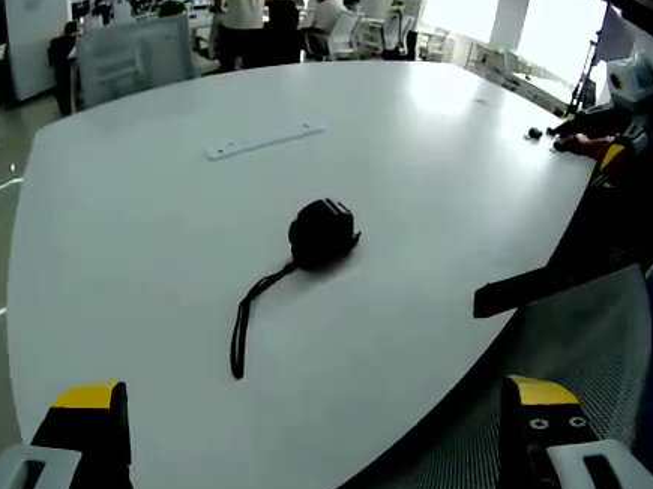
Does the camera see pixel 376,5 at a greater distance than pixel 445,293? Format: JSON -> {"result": true}
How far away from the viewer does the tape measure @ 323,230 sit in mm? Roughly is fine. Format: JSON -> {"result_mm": 392}
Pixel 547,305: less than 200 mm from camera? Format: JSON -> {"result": false}
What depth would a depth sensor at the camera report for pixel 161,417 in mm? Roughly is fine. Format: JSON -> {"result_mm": 259}
